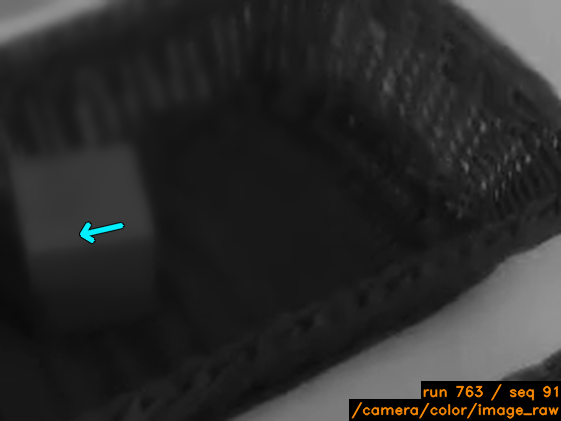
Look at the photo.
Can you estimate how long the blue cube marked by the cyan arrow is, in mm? 73
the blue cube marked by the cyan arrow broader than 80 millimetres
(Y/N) N
